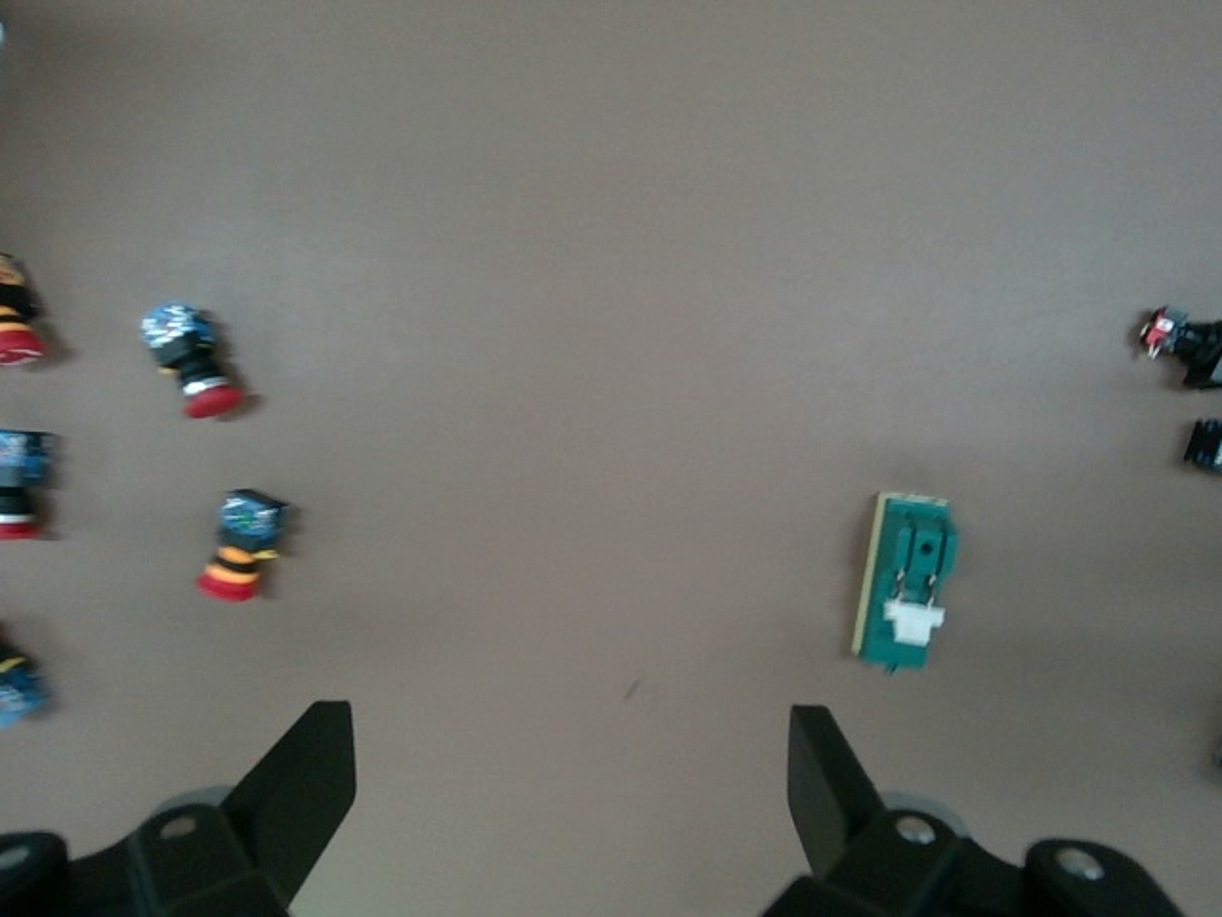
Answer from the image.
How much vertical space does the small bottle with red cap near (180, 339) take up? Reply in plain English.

It's 1 inch tall.

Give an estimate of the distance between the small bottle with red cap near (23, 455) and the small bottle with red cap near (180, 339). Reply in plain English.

6 inches or so.

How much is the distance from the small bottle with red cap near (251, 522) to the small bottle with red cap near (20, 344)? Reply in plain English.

Roughly 8 inches in a straight line.

